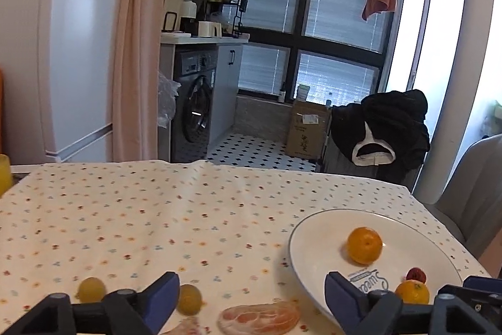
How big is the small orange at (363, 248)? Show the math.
Actual size ≈ 4.2 cm
Opposite edges: (358, 263), (370, 228)
Size in the image = √((370 − 358)² + (263 − 228)²) = 37 px
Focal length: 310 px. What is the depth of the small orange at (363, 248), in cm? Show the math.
Depth = focal length × actual size ÷ size in the image = 310 × 4.2 ÷ 37 = 35.2 cm
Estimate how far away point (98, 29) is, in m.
0.82
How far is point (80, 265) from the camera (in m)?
0.28
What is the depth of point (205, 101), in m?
1.94
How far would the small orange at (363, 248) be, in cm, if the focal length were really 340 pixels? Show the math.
Depth = focal length × actual size ÷ size in the image = 340 × 4.2 ÷ 37 = 38.6 cm
